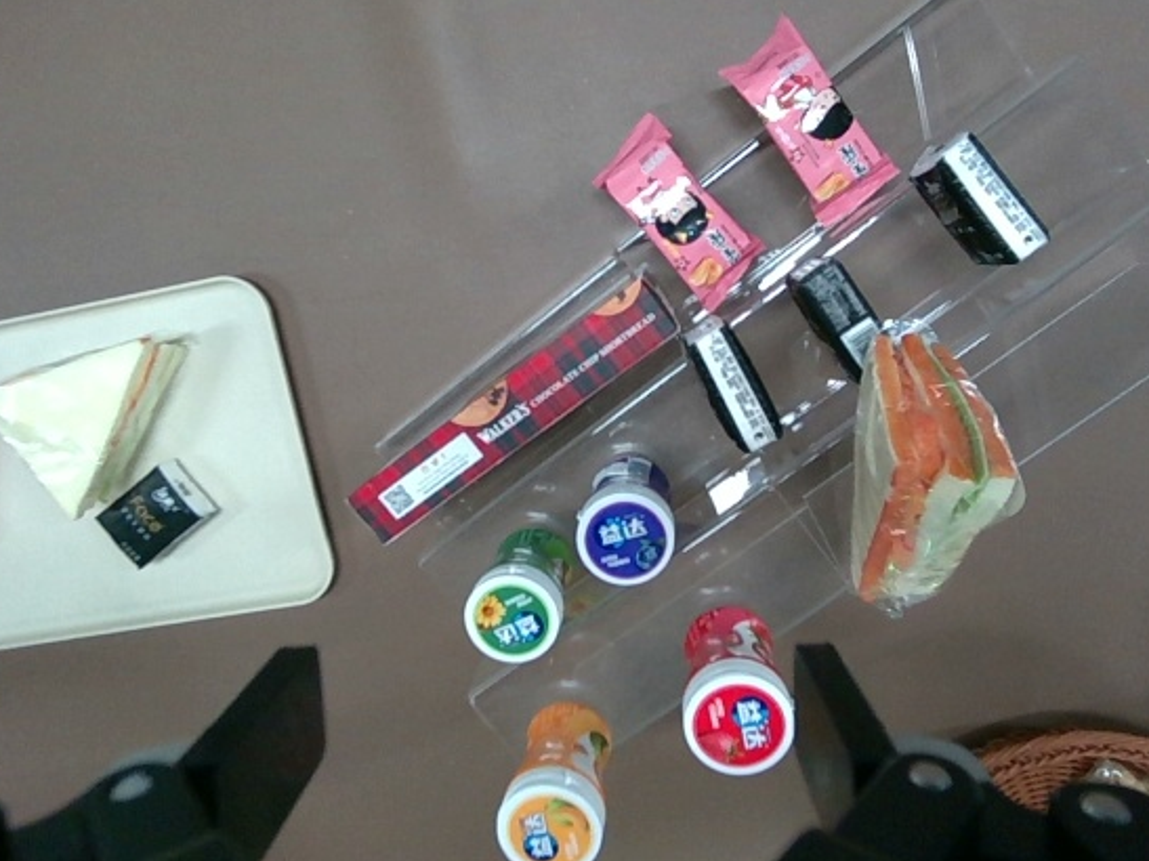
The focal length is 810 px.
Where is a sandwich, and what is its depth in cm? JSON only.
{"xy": [76, 416], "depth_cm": 60.3}
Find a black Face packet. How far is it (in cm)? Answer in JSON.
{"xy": [166, 505], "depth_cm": 61.1}
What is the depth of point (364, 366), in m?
0.61
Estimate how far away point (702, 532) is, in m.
0.60
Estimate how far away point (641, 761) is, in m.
0.65
